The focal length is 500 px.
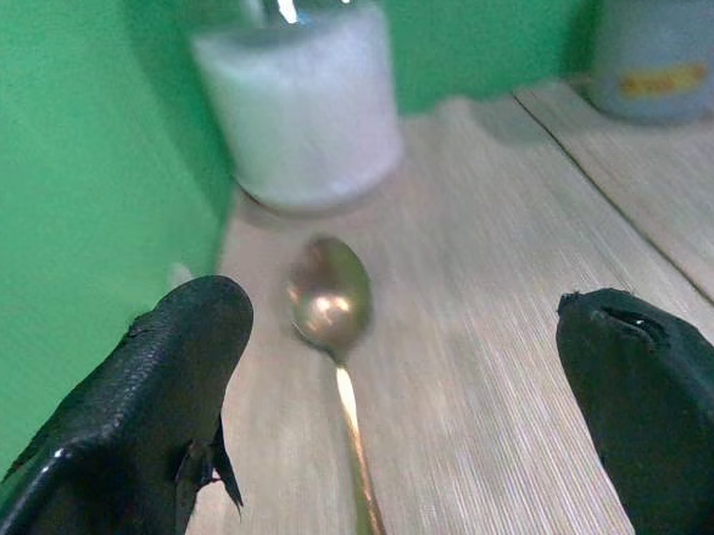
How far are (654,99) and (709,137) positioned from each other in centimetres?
3.9

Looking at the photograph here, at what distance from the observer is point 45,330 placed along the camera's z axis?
0.551 feet

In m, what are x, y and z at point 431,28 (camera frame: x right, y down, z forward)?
(0.051, -0.162, 0.331)

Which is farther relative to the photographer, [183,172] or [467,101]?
[467,101]

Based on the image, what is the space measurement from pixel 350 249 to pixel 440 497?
129mm

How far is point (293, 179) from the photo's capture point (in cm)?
28.3

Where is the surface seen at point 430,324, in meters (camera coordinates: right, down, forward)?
(0.034, 0.027, 0.231)

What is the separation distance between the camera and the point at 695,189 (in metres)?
0.263

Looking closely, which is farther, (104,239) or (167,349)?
(104,239)

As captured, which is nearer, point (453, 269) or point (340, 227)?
point (453, 269)

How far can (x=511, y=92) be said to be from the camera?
1.184 feet

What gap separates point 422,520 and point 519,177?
20.2 centimetres

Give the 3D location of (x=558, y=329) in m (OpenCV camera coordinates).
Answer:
(0.041, 0.013, 0.100)

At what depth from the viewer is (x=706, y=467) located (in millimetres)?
62

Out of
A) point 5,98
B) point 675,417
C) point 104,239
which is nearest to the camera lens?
point 675,417

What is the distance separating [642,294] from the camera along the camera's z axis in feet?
0.733

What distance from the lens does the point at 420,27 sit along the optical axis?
1.083 feet

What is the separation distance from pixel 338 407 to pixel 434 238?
11.0 cm

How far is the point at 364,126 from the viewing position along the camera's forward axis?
278 mm

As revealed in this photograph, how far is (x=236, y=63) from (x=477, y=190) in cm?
15.1

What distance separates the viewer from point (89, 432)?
5.8cm

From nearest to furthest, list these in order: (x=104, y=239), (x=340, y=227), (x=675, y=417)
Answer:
(x=675, y=417)
(x=104, y=239)
(x=340, y=227)

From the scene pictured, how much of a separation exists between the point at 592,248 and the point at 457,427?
0.119 meters
